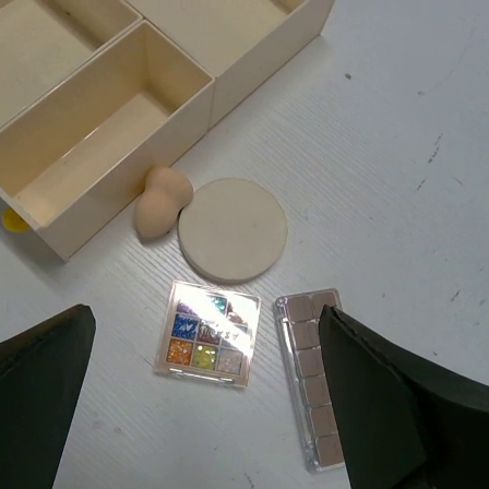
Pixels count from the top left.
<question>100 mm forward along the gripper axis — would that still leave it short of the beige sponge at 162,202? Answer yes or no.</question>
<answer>Yes.</answer>
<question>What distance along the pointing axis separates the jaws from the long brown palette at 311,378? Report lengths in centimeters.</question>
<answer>Moving straight along its axis, the tool tip reaches the level of the long brown palette at 311,378 after 5.9 cm.</answer>
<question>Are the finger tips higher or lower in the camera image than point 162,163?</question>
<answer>The finger tips are lower in the camera image.</answer>
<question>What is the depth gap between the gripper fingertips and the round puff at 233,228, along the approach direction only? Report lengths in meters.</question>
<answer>The gripper's remaining advance to be level with the round puff at 233,228 is 0.163 m.</answer>
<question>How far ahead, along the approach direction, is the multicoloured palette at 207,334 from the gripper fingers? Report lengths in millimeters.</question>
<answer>The forward distance from the fingertips along the approach axis to the multicoloured palette at 207,334 is 87 mm.</answer>
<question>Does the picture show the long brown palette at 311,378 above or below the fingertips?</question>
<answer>In the picture, the long brown palette at 311,378 is below the fingertips.</answer>
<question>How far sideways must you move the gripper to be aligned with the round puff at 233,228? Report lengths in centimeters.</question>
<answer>The left/right displacement of the round puff at 233,228 relative to the tool tip is 1.2 cm to the right.</answer>
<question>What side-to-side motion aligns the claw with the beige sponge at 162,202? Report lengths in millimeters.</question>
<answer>With respect to the gripper tips, the lateral displacement of the beige sponge at 162,202 is 42 mm to the left.</answer>
